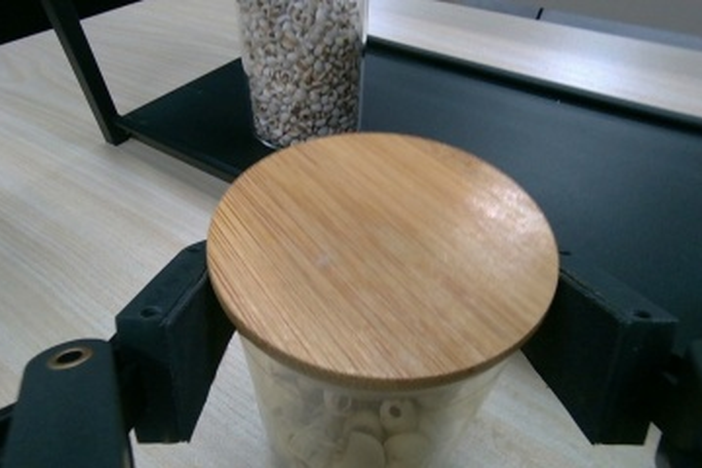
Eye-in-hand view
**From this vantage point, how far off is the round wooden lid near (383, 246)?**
69 mm

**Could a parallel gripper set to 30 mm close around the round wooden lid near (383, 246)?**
Nope

